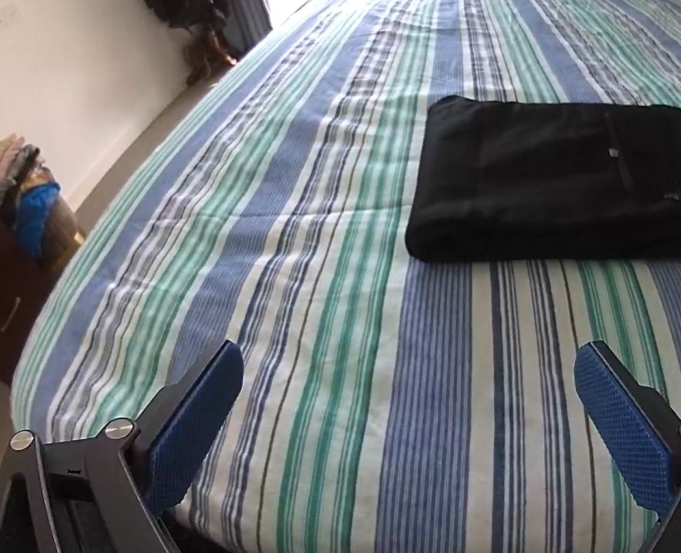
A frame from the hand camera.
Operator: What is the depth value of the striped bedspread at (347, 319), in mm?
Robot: Roughly 313 millimeters
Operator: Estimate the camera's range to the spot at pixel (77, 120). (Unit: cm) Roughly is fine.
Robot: Roughly 160 centimeters
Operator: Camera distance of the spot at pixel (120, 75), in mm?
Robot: Roughly 1788 millimeters
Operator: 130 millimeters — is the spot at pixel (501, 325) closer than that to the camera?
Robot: No
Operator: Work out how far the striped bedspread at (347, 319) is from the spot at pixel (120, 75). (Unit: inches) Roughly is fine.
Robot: Roughly 88 inches
